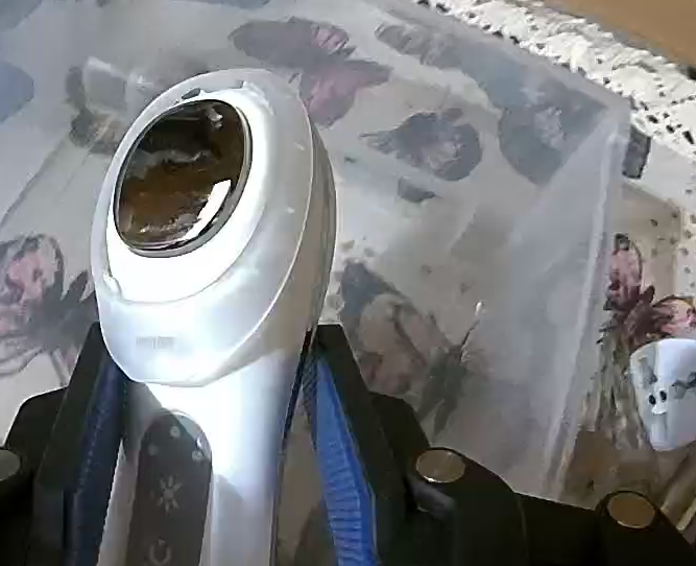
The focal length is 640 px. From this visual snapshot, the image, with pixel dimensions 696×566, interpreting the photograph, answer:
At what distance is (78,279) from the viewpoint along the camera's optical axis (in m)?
0.177

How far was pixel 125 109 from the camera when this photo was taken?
204mm

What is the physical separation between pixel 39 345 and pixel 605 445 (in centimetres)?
17.6

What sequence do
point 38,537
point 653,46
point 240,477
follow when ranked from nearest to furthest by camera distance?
point 38,537 → point 240,477 → point 653,46

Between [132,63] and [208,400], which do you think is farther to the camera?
[132,63]

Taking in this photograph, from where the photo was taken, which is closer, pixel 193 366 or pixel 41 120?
pixel 193 366

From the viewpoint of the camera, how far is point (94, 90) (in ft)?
0.668

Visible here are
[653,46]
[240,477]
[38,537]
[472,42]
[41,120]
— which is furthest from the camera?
[653,46]

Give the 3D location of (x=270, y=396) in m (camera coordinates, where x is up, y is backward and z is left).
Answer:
(-0.019, -0.106, 0.012)

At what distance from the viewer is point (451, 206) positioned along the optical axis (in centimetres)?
21.3

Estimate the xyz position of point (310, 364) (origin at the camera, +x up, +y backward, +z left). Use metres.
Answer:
(-0.015, -0.117, 0.007)

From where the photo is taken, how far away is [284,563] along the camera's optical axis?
15.8cm

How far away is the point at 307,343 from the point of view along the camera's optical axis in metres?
0.114

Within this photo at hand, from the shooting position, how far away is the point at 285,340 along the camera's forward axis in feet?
0.351

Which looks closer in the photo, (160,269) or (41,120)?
(160,269)

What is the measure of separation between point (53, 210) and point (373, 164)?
104mm

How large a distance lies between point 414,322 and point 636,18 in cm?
22.6

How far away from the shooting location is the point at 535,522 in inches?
3.31

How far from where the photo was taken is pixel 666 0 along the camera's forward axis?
0.288 meters

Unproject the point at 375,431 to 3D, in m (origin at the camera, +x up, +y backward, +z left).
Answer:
(-0.022, -0.096, -0.005)

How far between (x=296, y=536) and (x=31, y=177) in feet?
0.449

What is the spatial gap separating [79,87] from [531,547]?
199mm

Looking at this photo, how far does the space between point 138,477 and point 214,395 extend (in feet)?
0.062
